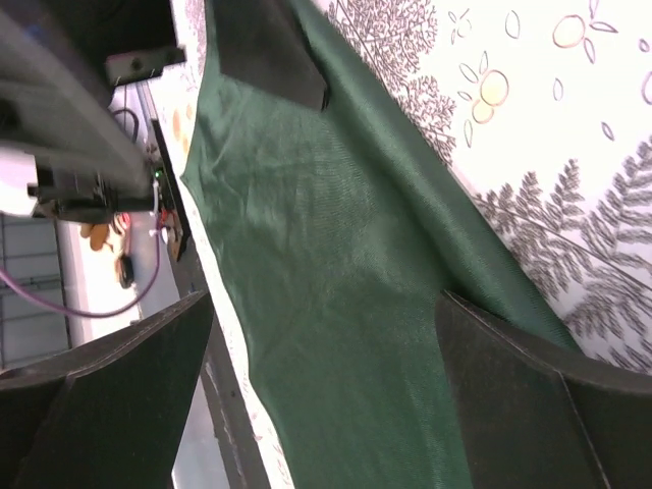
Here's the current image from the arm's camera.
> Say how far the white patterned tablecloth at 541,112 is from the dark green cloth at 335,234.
11.3 cm
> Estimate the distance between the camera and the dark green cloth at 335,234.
20.7 cm
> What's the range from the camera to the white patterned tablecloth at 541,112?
11.4 cm
